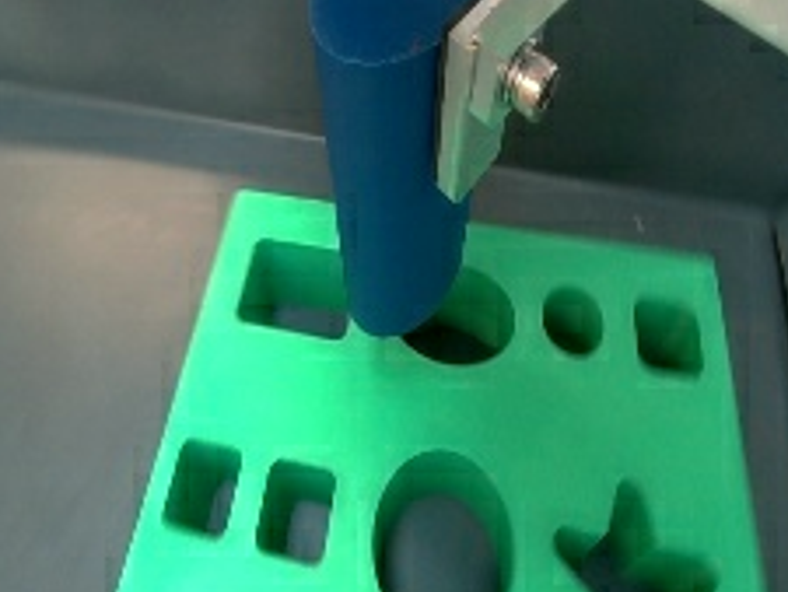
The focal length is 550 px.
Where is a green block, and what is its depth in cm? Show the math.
Pixel: (583, 404)
Endpoints: (166, 430), (737, 430)
Apparent size = 737 - 166 = 571 px
True size ≈ 23.3 cm
Depth = focal length × true size / apparent size = 550 × 23.3 / 571 = 22.4 cm
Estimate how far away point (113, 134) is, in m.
0.376
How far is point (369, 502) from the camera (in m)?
0.212
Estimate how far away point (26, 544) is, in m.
0.261
